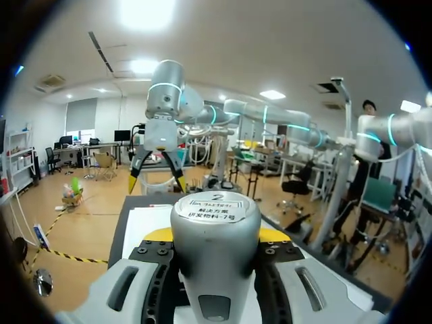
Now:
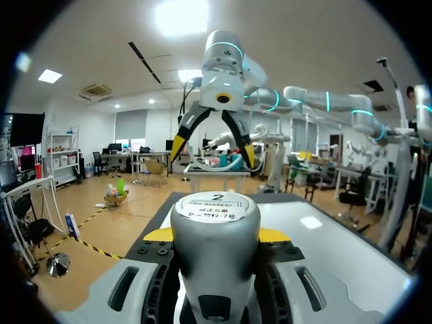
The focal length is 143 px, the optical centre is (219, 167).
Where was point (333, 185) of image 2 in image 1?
[278, 172]
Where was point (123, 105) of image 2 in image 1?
[74, 95]
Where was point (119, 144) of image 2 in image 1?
[70, 137]
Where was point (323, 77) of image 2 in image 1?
[276, 75]
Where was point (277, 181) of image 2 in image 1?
[221, 171]
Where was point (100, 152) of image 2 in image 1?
[52, 148]
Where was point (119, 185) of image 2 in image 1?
[74, 184]
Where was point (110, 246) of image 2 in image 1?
[78, 251]
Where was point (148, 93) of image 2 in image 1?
[99, 82]
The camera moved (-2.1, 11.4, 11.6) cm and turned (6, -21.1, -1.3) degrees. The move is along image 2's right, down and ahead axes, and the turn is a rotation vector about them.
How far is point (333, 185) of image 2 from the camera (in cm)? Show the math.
Match in image 1: (278, 172)
Lens distortion: too large to triangulate
Estimated depth ≈ 342.1 cm
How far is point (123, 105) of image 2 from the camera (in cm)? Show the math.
Match in image 1: (74, 95)
Lens distortion: too large to triangulate
Estimated depth ≈ 391.5 cm
